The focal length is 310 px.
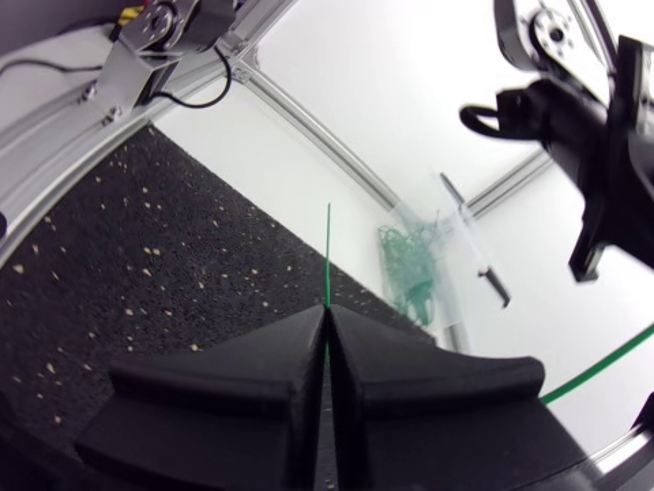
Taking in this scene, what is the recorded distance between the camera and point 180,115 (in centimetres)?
36.9

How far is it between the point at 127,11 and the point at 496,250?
0.925 m

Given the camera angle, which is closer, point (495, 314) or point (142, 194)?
point (142, 194)

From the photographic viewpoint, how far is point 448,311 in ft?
1.688

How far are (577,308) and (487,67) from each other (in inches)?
22.40

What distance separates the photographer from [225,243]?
11.85 inches

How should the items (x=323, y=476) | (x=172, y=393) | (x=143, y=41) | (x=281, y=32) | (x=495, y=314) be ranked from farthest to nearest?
(x=495, y=314) > (x=281, y=32) > (x=323, y=476) > (x=143, y=41) > (x=172, y=393)

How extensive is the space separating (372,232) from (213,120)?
1.252 ft

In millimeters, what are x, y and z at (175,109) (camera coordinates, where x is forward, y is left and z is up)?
(365, 213, 186)

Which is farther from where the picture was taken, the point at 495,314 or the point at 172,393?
the point at 495,314

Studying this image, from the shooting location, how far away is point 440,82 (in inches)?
23.81

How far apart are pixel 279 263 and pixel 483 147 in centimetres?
64.3

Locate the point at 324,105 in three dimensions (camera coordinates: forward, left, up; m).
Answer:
(0.659, 0.005, 0.319)

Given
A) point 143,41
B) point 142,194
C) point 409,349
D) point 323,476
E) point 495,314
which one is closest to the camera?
point 409,349

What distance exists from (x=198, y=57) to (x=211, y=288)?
15.92 inches

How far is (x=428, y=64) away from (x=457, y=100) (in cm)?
11.3

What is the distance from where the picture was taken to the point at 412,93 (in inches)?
24.72

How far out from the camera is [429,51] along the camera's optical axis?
1.828ft

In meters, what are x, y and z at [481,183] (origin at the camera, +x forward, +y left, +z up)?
(0.778, -0.432, 0.169)

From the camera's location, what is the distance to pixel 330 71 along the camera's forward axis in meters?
0.604

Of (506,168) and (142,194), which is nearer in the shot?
(142,194)

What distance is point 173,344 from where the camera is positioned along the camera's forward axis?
0.203m

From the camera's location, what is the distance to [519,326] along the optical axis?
1.817 feet
